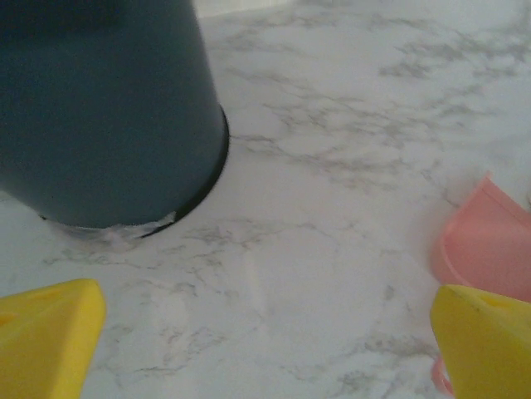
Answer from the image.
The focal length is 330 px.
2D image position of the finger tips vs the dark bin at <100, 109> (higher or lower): lower
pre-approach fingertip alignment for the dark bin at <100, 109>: 0.095 metres to the left; 0.027 metres up
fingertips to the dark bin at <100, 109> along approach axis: 0.113 metres
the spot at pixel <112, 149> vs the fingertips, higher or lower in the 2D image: higher
